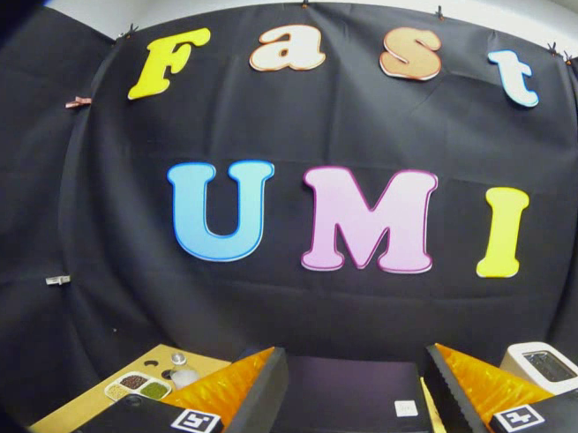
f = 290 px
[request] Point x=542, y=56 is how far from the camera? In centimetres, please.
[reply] about 53.0 centimetres
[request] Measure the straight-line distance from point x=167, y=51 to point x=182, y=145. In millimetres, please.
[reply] about 486 millimetres
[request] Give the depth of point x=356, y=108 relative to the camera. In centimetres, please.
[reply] about 72.5 centimetres
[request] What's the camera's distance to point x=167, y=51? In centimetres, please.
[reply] about 85.5 centimetres
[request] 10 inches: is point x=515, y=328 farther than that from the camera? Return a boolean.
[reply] true
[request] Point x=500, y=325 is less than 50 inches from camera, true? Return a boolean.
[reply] true
